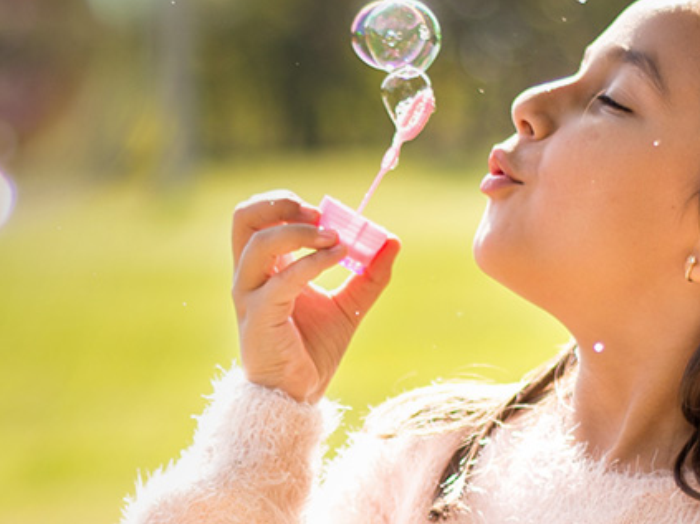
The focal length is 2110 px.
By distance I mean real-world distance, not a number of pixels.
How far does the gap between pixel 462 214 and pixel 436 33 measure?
19.3m

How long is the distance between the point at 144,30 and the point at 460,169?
2588cm

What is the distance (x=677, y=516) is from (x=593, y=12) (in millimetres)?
10666

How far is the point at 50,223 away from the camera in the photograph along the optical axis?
28.0 meters

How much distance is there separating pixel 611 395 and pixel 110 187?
2890cm

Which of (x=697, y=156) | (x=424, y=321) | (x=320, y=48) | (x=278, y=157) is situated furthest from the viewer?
(x=278, y=157)

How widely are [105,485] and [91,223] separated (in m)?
16.1

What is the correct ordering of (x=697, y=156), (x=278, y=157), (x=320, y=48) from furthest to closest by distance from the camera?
(x=278, y=157)
(x=320, y=48)
(x=697, y=156)

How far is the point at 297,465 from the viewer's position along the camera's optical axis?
1778 millimetres

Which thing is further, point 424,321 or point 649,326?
point 424,321

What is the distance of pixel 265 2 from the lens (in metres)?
26.4

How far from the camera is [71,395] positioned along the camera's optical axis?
13174mm

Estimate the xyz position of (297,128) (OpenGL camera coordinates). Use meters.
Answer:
(-0.62, 1.53, -24.17)

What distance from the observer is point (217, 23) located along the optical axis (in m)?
26.5

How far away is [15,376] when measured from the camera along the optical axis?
1398 centimetres

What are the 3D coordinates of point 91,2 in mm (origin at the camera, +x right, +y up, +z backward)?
(-3548, 3570, -28818)

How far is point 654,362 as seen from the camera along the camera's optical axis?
67.5 inches

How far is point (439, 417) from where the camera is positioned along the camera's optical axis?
6.24ft

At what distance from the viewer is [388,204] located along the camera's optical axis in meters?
20.6

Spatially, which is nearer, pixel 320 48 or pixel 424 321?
pixel 424 321

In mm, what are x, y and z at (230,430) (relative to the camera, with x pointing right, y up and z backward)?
(-101, -141, -1769)

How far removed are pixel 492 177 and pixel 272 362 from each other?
0.24 metres

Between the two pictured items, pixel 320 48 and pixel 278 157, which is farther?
pixel 278 157
